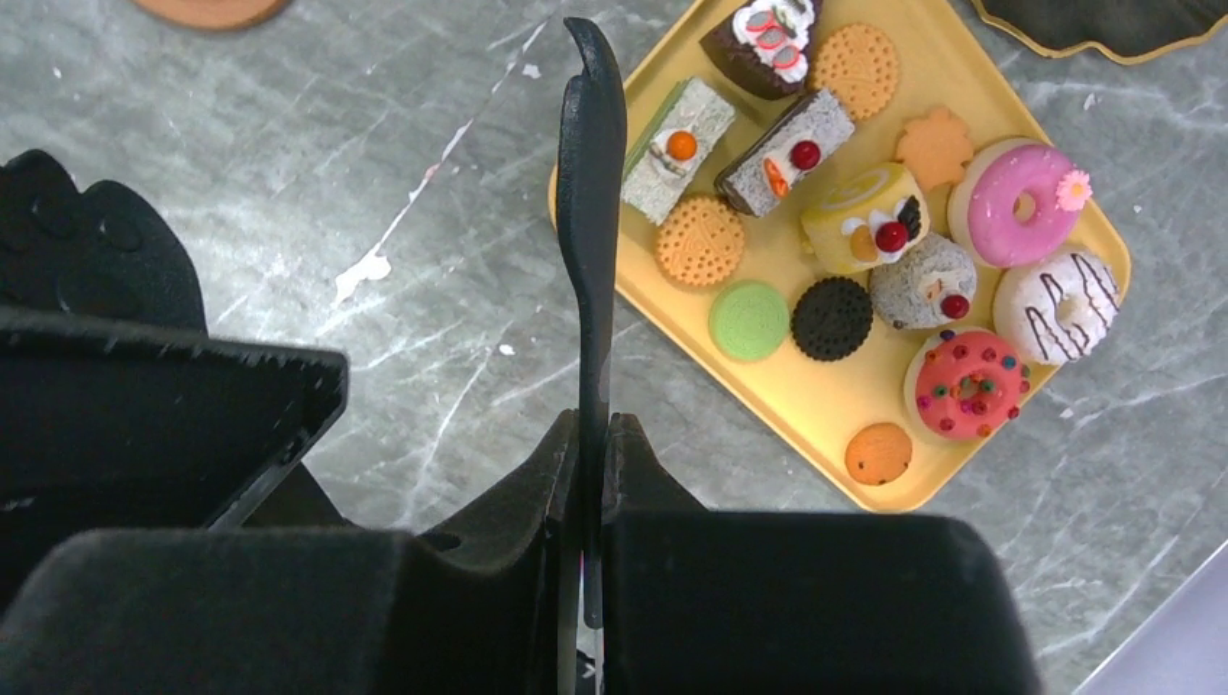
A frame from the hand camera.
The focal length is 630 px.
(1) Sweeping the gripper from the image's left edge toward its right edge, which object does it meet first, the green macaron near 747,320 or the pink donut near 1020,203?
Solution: the green macaron
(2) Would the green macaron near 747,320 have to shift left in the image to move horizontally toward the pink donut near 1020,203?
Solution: no
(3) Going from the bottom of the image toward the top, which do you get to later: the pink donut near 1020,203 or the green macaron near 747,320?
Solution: the pink donut
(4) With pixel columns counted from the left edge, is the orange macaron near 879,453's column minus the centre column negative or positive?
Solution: positive
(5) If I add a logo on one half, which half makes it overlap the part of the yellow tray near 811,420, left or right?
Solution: right
